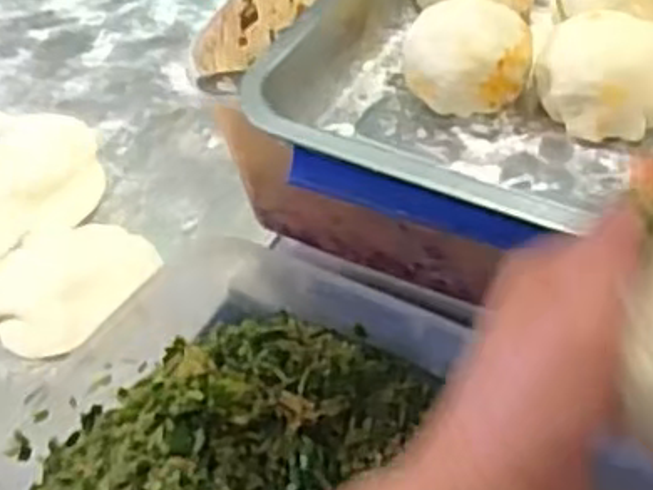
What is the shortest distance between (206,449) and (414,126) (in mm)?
225

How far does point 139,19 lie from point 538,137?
60.0 centimetres

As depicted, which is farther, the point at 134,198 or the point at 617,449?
the point at 134,198

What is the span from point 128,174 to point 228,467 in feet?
1.16

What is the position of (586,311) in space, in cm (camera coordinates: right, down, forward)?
(7.3, 1.9, 28.1)

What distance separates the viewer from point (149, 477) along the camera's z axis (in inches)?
23.28

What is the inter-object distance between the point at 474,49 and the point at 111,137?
1.547 ft

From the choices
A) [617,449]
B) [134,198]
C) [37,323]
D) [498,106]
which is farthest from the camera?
[134,198]

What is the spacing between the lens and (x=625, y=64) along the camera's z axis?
20.37 inches

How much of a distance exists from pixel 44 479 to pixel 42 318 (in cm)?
17.1

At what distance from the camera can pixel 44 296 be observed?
807 mm

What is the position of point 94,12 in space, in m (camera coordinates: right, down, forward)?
(-0.229, -0.233, 1.068)

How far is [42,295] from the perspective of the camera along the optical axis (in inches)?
31.86

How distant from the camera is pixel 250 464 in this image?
625 mm

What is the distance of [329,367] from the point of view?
66.8 centimetres

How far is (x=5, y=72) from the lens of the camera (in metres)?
1.03

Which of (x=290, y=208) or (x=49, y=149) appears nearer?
(x=290, y=208)

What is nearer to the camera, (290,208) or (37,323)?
(290,208)

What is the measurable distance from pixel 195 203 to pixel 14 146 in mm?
186

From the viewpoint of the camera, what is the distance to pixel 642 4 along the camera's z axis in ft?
1.84

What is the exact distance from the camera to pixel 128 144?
0.92 m

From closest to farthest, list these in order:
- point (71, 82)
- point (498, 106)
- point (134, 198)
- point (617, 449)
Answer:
1. point (498, 106)
2. point (617, 449)
3. point (134, 198)
4. point (71, 82)

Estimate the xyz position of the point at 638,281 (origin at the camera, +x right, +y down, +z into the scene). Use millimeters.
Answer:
(89, 11, 287)
